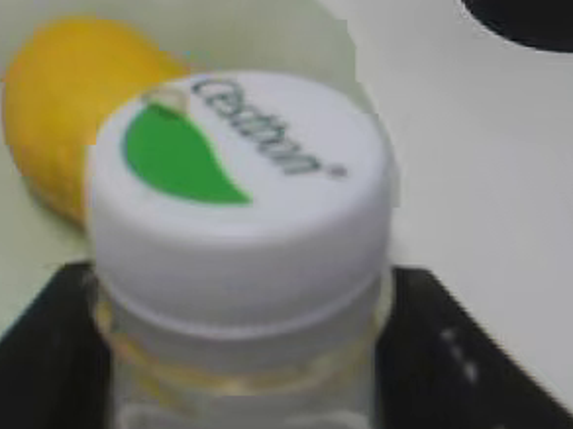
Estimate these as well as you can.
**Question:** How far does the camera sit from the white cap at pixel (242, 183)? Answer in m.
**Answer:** approximately 0.089 metres

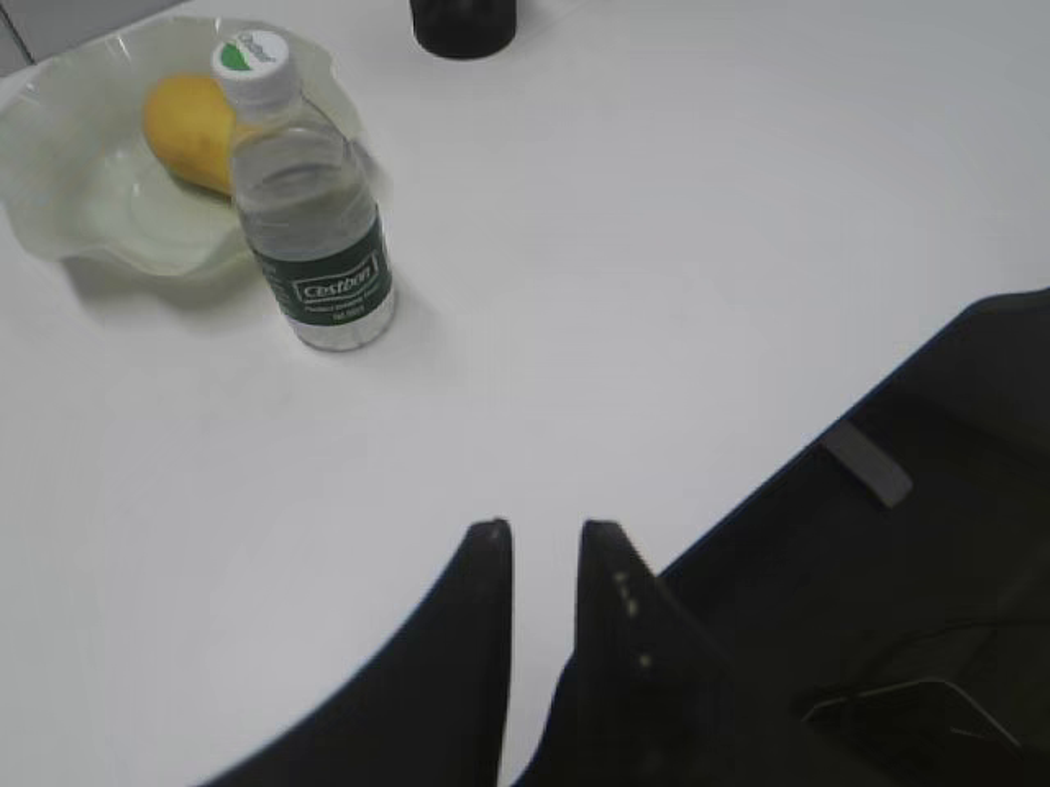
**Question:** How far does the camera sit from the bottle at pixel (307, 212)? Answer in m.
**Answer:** approximately 0.361 metres

